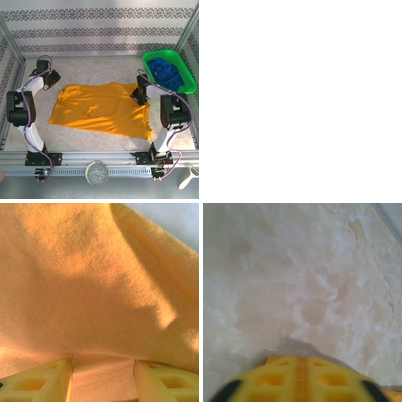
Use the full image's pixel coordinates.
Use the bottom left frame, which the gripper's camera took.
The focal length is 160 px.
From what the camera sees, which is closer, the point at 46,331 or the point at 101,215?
the point at 101,215

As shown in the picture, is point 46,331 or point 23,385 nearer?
point 23,385

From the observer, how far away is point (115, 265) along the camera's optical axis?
0.234ft

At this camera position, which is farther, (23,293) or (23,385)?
(23,293)

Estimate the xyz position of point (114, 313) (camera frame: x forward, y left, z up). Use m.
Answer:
(0.081, -0.008, -0.005)

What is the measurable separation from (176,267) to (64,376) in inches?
2.78

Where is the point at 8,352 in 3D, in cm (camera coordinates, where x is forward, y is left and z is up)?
(10.4, 5.8, -3.2)

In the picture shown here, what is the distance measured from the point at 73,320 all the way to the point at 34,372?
0.030 m

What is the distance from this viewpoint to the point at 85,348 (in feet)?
0.291

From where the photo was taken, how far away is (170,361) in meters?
0.076

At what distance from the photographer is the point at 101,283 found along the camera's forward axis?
7.6cm

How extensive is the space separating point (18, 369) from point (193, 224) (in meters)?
0.124

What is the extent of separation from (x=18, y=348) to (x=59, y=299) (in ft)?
0.139

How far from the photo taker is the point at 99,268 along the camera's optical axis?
7.3cm

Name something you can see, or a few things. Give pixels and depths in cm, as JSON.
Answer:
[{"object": "orange cloth", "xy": [95, 286], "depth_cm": 7.8}]

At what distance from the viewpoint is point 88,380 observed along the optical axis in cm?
10.0

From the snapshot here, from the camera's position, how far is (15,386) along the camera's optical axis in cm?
6.3

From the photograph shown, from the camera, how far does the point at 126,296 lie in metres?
0.075
